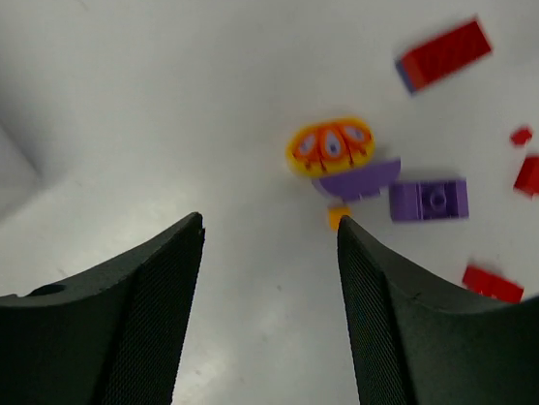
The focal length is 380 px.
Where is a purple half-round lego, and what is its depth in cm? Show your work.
Pixel: (363, 182)
Opposite edges: (327, 192), (399, 172)
Apparent size = √((399 − 327)² + (192 − 172)²) = 75 px
True size ≈ 5.6 cm
Depth = focal length × true size ÷ apparent size = 380 × 5.6 ÷ 75 = 28.4 cm
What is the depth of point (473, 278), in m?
0.301
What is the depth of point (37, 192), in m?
0.283
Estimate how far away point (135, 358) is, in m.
0.084
